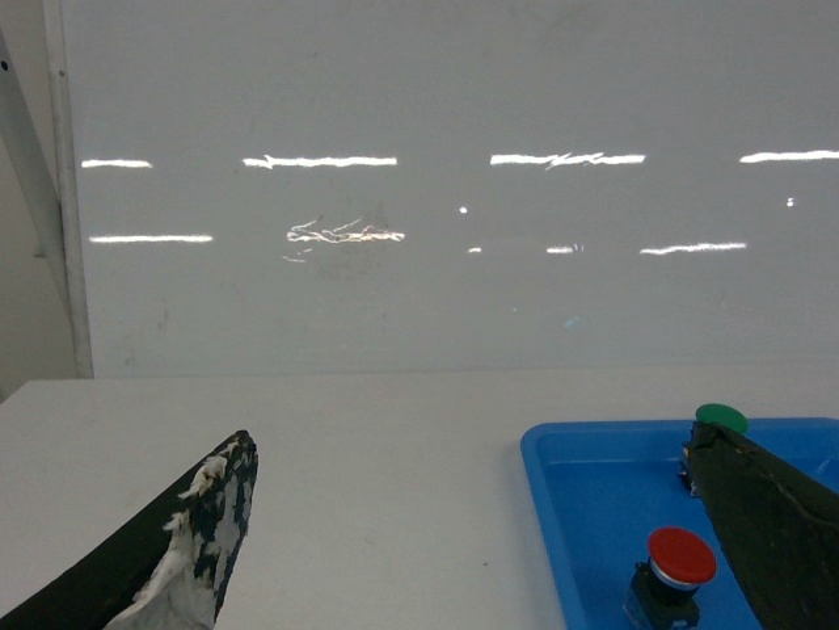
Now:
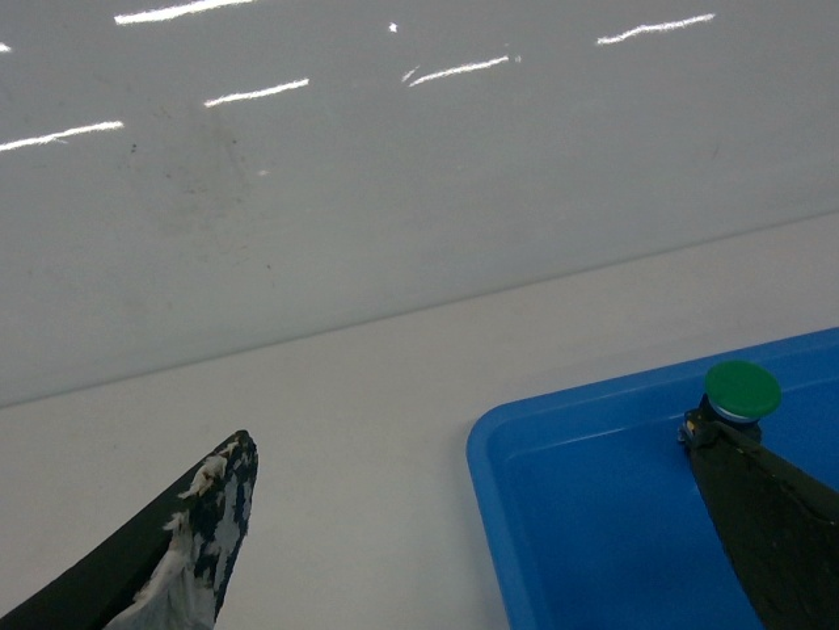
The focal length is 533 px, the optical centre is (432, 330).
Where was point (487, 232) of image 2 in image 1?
[545, 323]
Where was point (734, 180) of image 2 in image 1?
[735, 321]
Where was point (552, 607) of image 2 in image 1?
[573, 554]
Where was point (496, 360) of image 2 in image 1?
[542, 409]
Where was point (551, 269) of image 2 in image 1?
[589, 362]
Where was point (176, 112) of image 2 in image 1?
[357, 199]
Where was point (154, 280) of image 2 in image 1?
[301, 308]
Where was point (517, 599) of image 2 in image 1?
[551, 530]
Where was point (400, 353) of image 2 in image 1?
[469, 394]
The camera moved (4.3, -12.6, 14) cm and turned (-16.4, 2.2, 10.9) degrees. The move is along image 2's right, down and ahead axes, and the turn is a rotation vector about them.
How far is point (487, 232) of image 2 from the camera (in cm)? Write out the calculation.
In image 1: (545, 323)
Lens distortion: small
Corrected for the turn = (545, 323) rotated by (16.4, -2.2, -10.9) degrees = (511, 146)
Disparity in y = 146 - 232 = -86 px
Pixels from centre = 146 - 330 = -184 px
Depth = (focal length * move down - pixels from centre * move ahead) / disparity = (533 * (-12.6) - (-184) * 14) / (-86) = (-6715.8 - (-2576)) / (-86) = -4139.8 / (-86) = 48.1 cm
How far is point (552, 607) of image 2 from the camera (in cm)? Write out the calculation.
In image 1: (573, 554)
Lens distortion: small
Corrected for the turn = (573, 554) rotated by (16.4, -2.2, -10.9) degrees = (566, 364)
Disparity in y = 364 - 607 = -243 px
Pixels from centre = 364 - 330 = 34 px
Depth = (focal length * move down - pixels from centre * move ahead) / disparity = (533 * (-12.6) - 34 * 14) / (-243) = (-6715.8 - 476) / (-243) = -7191.8 / (-243) = 29.6 cm
